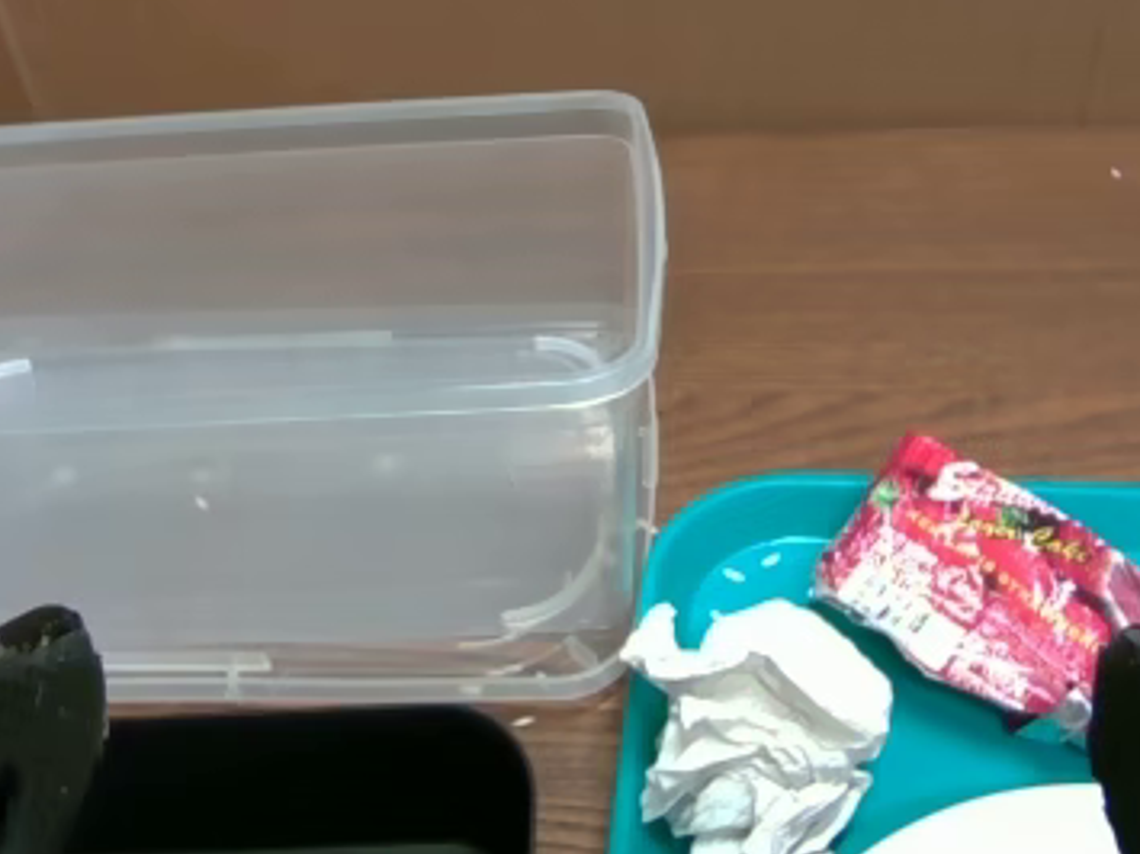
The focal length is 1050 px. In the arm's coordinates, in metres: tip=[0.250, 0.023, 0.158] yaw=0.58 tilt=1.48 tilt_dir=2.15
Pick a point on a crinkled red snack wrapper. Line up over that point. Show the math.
Crinkled red snack wrapper: at (964, 566)
Going straight down, the gripper lands: below the image
Gap right in the image: about 0.096 m
Gap up in the image: about 0.146 m
Image right, in the arm's axes = (cos(yaw), sin(yaw)) = (cos(0.58), sin(0.58)) = (0.836, 0.548)
Image up, in the arm's axes = (-sin(yaw), cos(yaw)) = (-0.548, 0.836)
Move = gap right * image right + gap up * image up = 0.096 * (0.836, 0.548) + 0.146 * (-0.548, 0.836) = (0.000, 0.175) m
Target = tip + move = (0.250, 0.023) + (0.000, 0.175) = (0.250, 0.198) m
Length of the move = sqrt(0.000^2 + 0.175^2) = 0.175 m
Lined up to begin with (within 0.02 m)? 0.175 >= 0.02, so no
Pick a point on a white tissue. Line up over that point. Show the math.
White tissue: at (778, 695)
Going straight down, the gripper lands: below the image
Gap right in the image: about 0.037 m
Gap up in the image: about 0.098 m
Image right, in the arm's axes = (cos(yaw), sin(yaw)) = (cos(0.58), sin(0.58)) = (0.836, 0.548)
Image up, in the arm's axes = (-sin(yaw), cos(yaw)) = (-0.548, 0.836)
Move = gap right * image right + gap up * image up = 0.037 * (0.836, 0.548) + 0.098 * (-0.548, 0.836) = (-0.023, 0.102) m
Target = tip + move = (0.250, 0.023) + (-0.023, 0.102) = (0.227, 0.125) m
Length of the move = sqrt((-0.023)^2 + 0.102^2) = 0.105 m
Lined up to begin with (within 0.02 m)? 0.105 >= 0.02, so no
